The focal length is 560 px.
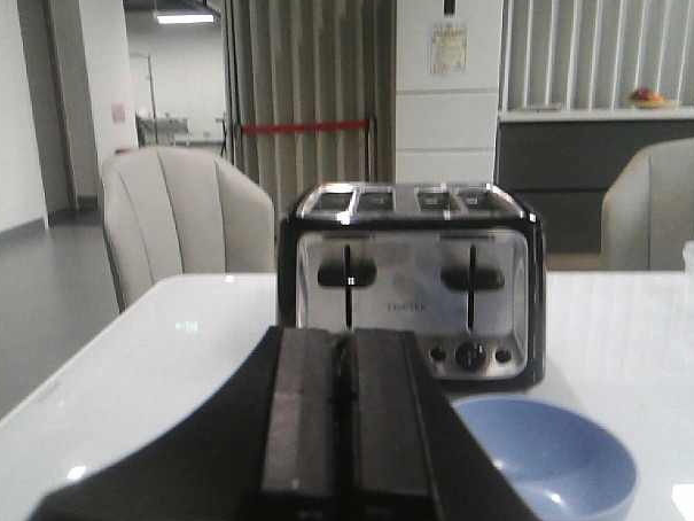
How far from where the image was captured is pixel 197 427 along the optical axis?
0.080 meters

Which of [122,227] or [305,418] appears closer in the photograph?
[305,418]

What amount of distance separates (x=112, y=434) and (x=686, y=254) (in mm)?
748

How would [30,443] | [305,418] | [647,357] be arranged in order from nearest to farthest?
[305,418] → [30,443] → [647,357]

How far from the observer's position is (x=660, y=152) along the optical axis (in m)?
1.642

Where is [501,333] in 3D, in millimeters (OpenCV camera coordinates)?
(146, 69, 538)

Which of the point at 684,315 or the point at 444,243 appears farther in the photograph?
the point at 684,315

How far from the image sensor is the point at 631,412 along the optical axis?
53.1 centimetres

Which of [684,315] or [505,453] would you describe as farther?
[684,315]

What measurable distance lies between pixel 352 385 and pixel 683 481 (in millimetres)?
448

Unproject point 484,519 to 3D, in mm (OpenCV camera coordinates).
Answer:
(16, 30, 67)

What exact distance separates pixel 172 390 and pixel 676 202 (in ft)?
5.167

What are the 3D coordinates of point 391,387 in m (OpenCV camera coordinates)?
(0.007, 0.021, 0.095)

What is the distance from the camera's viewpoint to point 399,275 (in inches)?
20.90

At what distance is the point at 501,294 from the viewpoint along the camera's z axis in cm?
52.7

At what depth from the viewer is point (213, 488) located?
67mm

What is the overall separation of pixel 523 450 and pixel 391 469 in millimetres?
399

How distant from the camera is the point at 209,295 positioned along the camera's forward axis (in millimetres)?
861

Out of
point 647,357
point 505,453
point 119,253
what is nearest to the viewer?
point 505,453

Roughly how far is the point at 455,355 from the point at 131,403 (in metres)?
0.318

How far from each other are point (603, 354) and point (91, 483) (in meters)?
0.669

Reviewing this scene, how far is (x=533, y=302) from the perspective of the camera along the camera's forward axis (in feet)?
1.725

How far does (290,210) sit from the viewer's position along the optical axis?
57.6 centimetres
